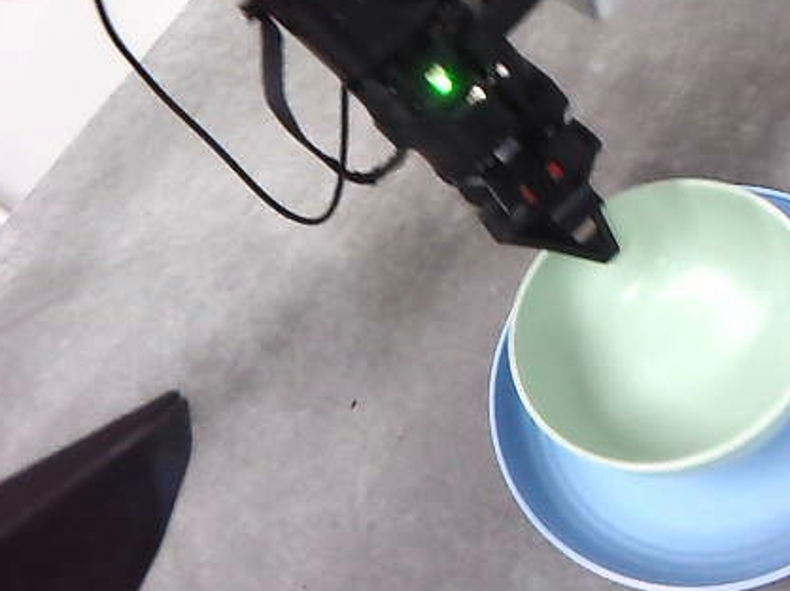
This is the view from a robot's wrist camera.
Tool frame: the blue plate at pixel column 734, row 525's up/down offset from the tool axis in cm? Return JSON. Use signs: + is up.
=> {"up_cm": -18.1}
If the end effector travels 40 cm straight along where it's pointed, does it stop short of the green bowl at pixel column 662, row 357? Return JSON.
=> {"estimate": false}
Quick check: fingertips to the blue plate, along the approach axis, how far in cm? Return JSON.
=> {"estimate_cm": 18.4}
